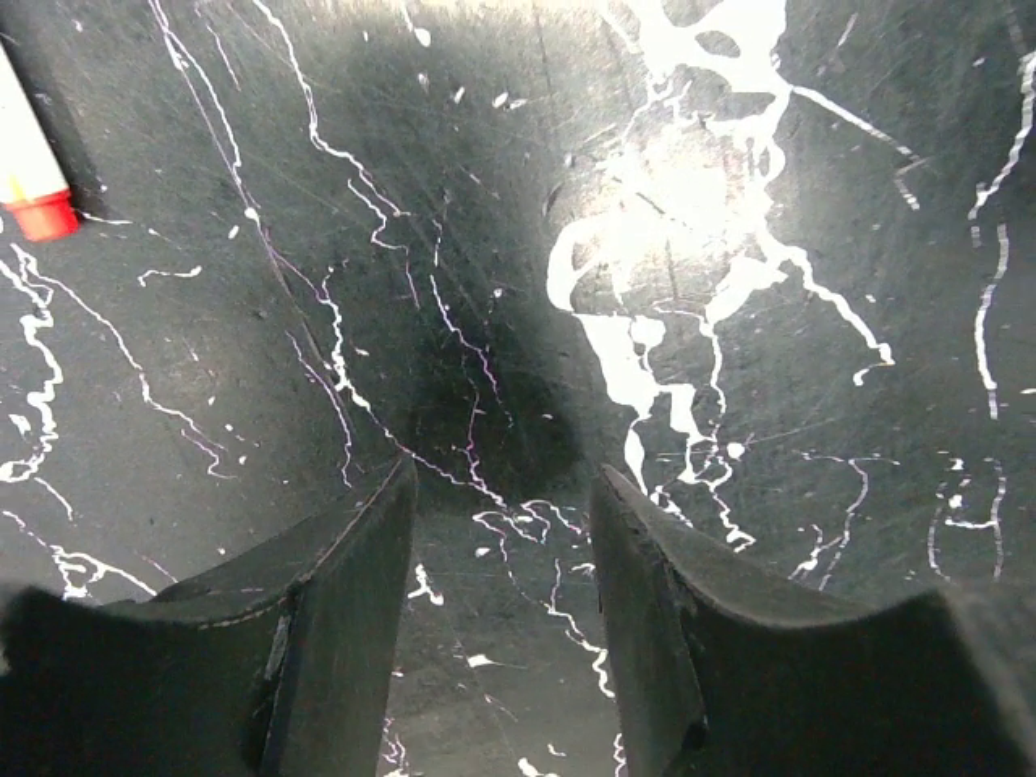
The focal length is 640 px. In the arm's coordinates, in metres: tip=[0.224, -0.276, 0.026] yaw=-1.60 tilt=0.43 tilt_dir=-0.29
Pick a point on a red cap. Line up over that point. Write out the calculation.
Red cap: pixel (49, 217)
Where the gripper would land: (495, 452)
Error right in the picture ≈ -0.083 m
Error up in the picture ≈ 0.061 m
Picture right, in the arm's axes = (cos(yaw), sin(yaw)) = (cos(-1.60), sin(-1.60)) = (-0.029, -1.000)
Picture up, in the arm's axes = (-sin(yaw), cos(yaw)) = (1.000, -0.029)
Move = error right · picture right + error up · picture up = -0.083 · (-0.029, -1.000) + 0.061 · (1.000, -0.029) = (0.063, 0.081) m
Goal = tip + move = (0.224, -0.276) + (0.063, 0.081) = (0.287, -0.195) m
Distance to move = √(0.063² + 0.081²) = 0.103 m
Already lined up (within 0.02 m)? 0.103 ≥ 0.02, so no
